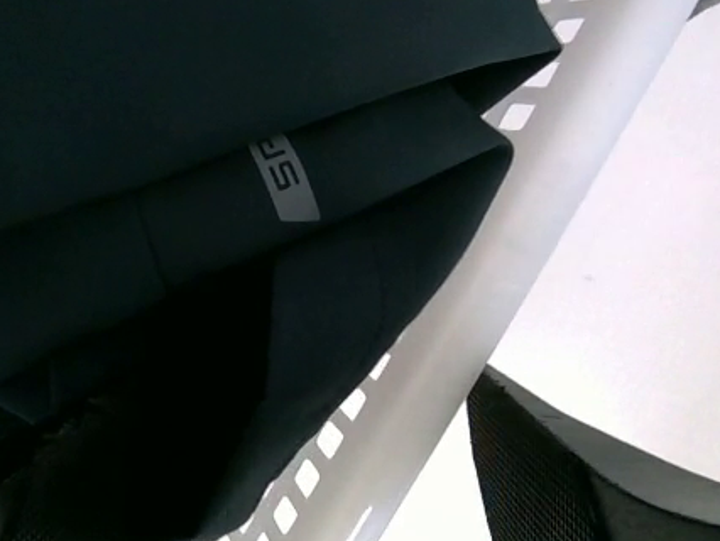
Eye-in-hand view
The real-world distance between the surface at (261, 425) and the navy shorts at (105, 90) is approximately 2.6 inches.
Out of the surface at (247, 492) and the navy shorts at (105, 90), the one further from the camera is the surface at (247, 492).
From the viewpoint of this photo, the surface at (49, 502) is 3.5 inches away.
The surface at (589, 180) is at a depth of 6.0 inches.
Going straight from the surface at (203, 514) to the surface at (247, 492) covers 0.4 inches.
